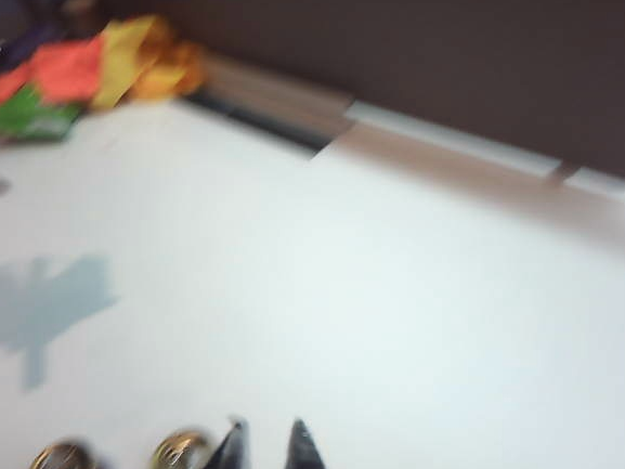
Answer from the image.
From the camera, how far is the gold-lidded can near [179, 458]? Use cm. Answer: 39.6
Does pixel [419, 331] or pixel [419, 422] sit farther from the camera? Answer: pixel [419, 331]
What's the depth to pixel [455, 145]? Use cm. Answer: 75.4
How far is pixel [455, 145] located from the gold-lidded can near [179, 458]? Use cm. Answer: 57.7
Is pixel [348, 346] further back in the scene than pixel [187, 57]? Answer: no
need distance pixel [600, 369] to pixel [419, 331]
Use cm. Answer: 16.6
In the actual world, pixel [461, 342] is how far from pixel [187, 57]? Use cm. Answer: 76.7
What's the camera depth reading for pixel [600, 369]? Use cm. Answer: 45.5
